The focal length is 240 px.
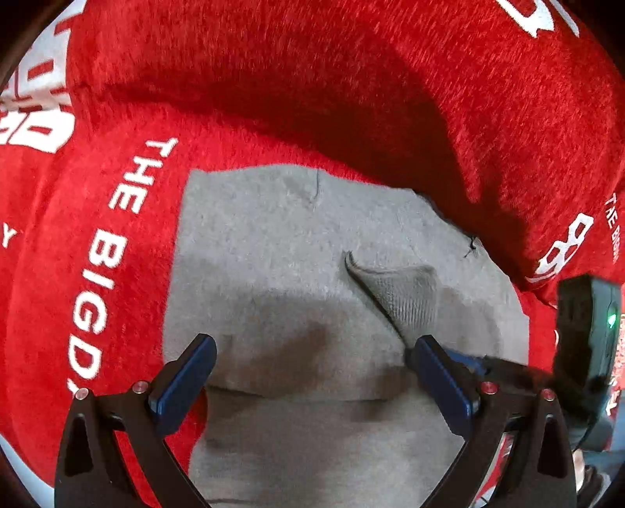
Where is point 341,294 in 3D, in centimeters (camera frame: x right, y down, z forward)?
(2.3, 2.4, 18.8)

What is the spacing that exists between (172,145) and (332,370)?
0.243 m

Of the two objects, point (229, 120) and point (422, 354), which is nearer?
point (422, 354)

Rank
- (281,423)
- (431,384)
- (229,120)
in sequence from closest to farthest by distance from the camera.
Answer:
(431,384) → (281,423) → (229,120)

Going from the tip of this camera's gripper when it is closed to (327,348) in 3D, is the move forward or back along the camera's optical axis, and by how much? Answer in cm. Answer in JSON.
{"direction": "forward", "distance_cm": 3.8}

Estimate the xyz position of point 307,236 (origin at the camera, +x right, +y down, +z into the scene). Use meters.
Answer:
(-0.005, -0.025, 0.205)

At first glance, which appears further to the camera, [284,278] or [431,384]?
[284,278]

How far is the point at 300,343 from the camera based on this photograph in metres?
0.165

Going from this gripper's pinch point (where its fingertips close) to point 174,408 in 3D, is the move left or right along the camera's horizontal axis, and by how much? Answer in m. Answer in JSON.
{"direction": "left", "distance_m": 0.051}

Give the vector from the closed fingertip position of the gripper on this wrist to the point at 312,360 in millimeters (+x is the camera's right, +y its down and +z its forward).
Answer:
(0, 33, 32)

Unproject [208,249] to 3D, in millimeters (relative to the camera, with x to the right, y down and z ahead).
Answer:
(-82, -12, 177)

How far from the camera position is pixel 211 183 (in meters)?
0.188

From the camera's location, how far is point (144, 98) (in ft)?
0.548

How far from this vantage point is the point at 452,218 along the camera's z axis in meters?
0.265

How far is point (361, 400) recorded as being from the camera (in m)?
0.161

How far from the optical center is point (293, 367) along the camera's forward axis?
15.7 cm

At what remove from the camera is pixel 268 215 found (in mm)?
201

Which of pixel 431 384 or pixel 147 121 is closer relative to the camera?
pixel 431 384

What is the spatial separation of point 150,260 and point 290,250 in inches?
4.57

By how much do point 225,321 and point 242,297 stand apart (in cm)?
2.2

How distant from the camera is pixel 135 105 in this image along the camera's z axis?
0.559 feet

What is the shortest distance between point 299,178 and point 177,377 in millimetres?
194

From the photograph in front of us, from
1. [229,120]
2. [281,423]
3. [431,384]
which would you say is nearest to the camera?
[431,384]

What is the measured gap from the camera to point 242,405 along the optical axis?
138 mm

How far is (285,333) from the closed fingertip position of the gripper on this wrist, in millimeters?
42

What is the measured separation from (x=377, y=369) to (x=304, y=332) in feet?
0.213

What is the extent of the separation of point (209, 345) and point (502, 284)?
374mm
